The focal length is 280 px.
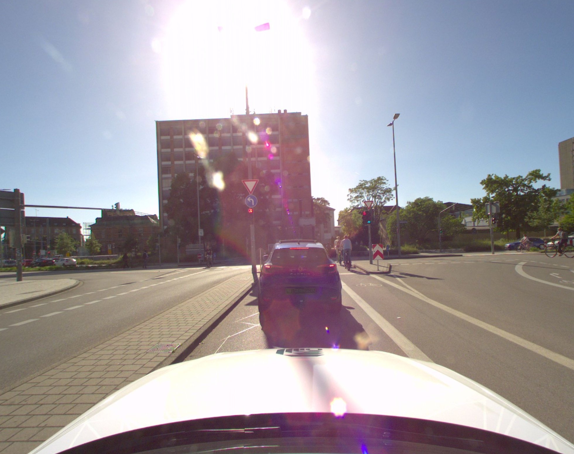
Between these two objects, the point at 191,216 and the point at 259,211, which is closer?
the point at 191,216

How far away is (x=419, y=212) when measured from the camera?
136 feet

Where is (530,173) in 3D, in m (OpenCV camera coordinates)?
(38.27, -8.35, 43.85)

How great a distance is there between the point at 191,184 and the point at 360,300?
4855cm

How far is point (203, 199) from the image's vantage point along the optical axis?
170 ft

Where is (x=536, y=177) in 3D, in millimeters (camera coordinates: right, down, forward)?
(38742, -7493, 43176)

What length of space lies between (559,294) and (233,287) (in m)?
9.20

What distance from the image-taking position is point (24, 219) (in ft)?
67.2

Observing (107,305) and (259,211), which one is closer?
(107,305)

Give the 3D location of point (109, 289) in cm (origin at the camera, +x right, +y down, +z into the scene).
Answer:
(-729, 256, 1179)

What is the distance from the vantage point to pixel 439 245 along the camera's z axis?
43.5m

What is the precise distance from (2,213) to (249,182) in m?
17.9

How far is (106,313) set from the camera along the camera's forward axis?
679 centimetres

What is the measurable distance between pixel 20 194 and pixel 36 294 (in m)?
13.7

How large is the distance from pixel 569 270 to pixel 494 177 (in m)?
41.0

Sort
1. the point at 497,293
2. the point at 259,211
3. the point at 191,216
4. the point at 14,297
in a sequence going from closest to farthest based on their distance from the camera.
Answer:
the point at 497,293
the point at 14,297
the point at 191,216
the point at 259,211

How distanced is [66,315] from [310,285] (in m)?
6.05

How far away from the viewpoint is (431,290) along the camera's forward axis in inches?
325

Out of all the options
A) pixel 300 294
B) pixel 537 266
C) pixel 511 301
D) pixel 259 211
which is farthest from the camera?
pixel 259 211

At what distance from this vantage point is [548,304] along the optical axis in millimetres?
6213

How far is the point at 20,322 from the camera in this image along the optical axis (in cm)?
643

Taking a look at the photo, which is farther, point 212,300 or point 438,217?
point 438,217

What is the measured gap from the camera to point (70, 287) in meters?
13.2
